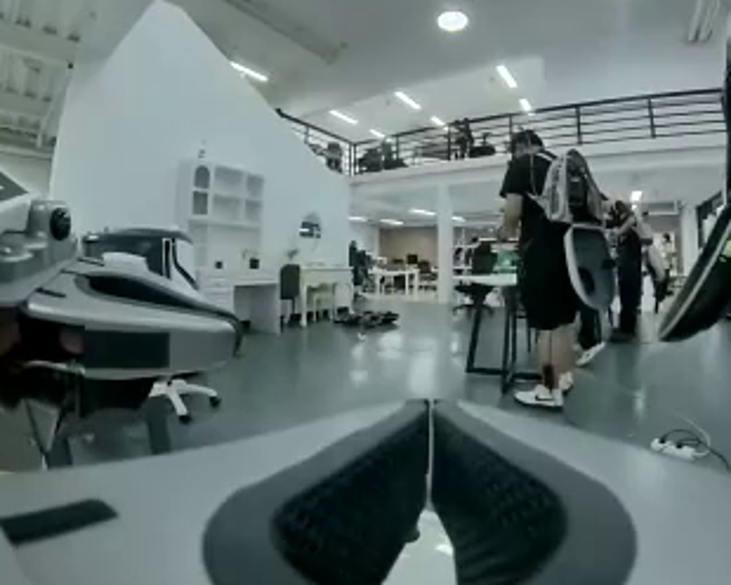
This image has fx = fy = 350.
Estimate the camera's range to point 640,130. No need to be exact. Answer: 4.5 m
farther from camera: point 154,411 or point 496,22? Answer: point 496,22
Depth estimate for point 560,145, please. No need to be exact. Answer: 5.5 m
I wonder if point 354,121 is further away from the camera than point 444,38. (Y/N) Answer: Y
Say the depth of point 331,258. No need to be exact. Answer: 5.9 m
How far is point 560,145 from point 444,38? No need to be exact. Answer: 3.4 m
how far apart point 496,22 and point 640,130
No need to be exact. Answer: 3.5 m
